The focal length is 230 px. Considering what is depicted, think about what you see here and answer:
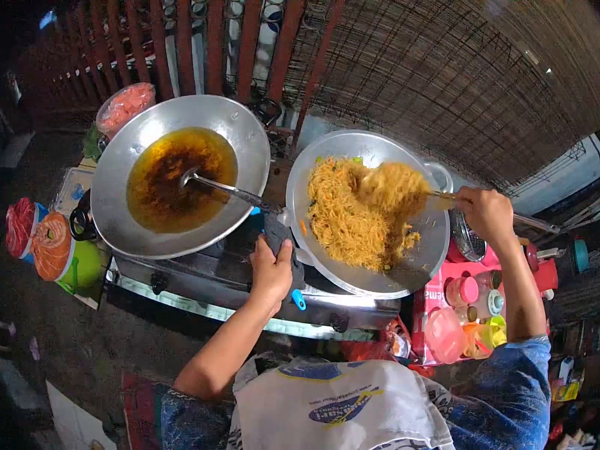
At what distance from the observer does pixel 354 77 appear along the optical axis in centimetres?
99.3

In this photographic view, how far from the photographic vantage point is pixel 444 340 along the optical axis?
54.3 centimetres

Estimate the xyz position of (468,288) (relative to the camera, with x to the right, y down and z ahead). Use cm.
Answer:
(52.6, 19.8, 56.3)

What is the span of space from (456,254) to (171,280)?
89.8cm

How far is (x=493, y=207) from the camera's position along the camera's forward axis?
24.4cm

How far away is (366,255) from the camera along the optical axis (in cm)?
44.0

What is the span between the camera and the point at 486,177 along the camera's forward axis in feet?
4.058

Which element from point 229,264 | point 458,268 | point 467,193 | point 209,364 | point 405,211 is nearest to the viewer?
point 209,364

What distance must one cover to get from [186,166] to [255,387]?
0.454 meters

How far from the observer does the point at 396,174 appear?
39.0 cm

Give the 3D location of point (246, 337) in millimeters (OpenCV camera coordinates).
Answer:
(-74, 148, 276)

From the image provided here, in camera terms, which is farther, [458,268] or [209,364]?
[458,268]

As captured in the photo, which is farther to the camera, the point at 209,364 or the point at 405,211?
the point at 405,211

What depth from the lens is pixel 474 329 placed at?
1.757ft

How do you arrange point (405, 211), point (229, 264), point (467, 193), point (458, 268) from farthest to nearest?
point (458, 268) → point (229, 264) → point (405, 211) → point (467, 193)

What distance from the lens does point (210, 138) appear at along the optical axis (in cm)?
49.4

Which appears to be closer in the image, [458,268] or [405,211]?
[405,211]

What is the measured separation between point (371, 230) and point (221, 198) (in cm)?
29.4

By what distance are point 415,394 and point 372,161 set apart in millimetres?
498

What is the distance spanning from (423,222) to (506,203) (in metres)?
0.260

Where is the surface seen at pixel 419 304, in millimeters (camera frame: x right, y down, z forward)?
(380, 255, 637)

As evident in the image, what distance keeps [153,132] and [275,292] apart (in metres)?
0.474

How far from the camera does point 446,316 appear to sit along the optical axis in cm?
56.9
